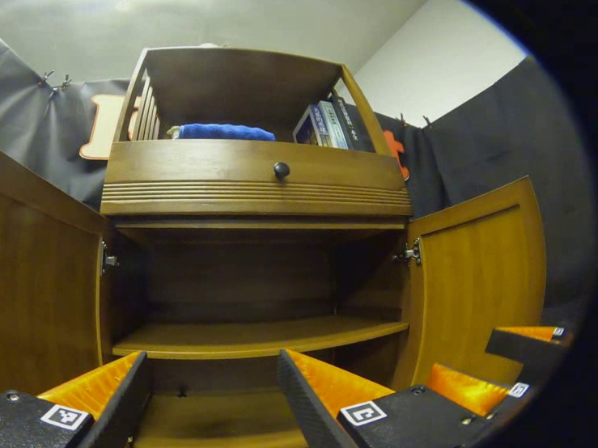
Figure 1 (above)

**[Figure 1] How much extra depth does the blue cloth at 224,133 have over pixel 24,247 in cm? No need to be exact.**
30 centimetres

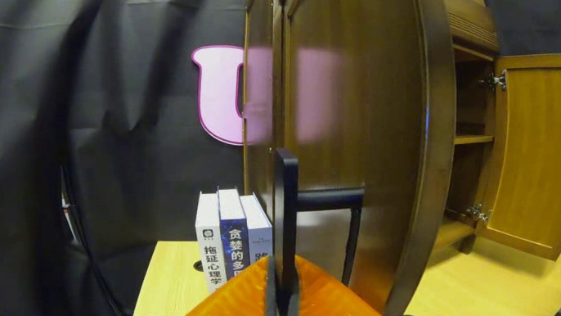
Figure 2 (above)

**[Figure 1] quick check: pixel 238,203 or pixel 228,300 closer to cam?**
pixel 238,203

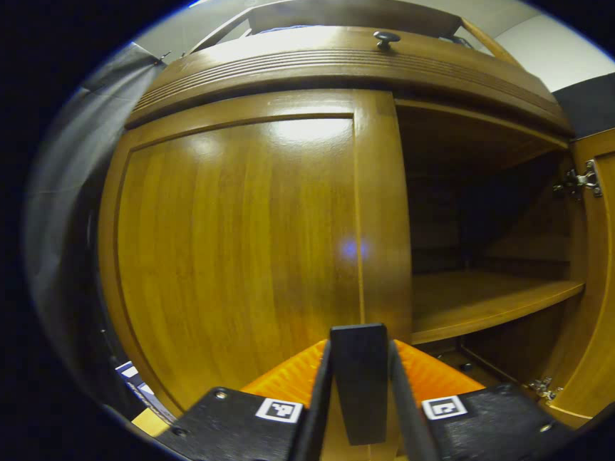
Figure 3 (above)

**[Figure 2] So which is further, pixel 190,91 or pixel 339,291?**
pixel 190,91

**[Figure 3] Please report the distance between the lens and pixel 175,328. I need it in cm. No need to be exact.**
14 centimetres

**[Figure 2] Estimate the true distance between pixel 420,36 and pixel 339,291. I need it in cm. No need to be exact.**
12 centimetres

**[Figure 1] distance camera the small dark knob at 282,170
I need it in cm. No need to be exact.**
39 centimetres

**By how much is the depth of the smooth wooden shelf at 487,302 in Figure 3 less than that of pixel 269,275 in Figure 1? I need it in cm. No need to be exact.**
53 centimetres

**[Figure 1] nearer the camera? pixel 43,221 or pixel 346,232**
pixel 43,221

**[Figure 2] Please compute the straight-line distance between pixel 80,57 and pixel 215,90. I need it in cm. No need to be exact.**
35 centimetres

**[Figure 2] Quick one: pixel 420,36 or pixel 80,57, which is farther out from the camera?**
pixel 80,57

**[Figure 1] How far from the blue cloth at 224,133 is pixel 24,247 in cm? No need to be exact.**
37 centimetres

